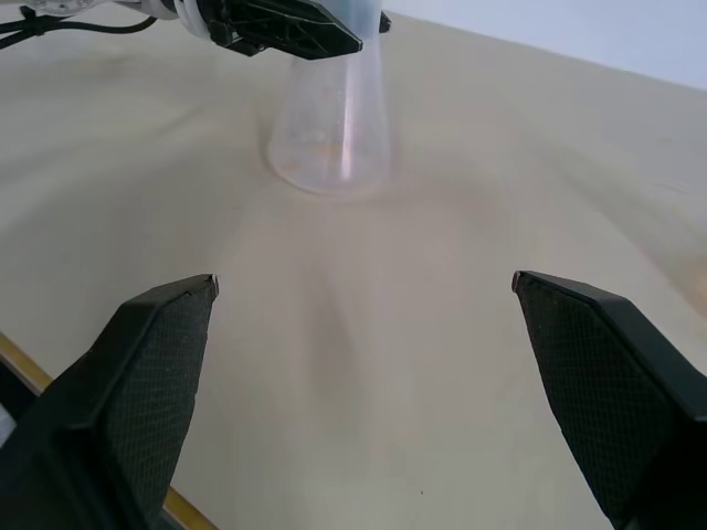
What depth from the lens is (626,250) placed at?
0.301 m

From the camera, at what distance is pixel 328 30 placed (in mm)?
192

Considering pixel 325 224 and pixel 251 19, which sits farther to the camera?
pixel 325 224

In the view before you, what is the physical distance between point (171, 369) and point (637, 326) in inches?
3.03

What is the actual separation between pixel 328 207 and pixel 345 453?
16.1cm

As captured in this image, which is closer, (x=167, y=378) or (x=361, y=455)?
(x=167, y=378)

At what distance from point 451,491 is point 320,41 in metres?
0.200

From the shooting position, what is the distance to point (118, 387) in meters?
0.059

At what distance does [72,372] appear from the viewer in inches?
2.37

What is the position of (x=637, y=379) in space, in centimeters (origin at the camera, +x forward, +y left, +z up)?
(6.2, -4.2, -1.6)

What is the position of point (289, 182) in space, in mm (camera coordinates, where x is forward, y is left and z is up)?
(302, 40, 57)

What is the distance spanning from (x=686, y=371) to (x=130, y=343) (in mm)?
80

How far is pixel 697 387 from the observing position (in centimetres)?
5.9

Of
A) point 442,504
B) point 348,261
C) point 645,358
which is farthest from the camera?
point 348,261

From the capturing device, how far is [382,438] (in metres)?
0.185

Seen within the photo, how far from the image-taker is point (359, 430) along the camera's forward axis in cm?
18.8

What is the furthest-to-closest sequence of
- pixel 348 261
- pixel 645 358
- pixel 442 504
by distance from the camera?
pixel 348 261 → pixel 442 504 → pixel 645 358

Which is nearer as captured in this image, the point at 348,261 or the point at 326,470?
the point at 326,470

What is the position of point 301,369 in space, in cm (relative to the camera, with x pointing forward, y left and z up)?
(20.7, 2.2, -5.0)

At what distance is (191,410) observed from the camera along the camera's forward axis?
83 mm

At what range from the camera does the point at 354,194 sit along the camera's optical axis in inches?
11.83

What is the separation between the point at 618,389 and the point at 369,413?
14.0cm
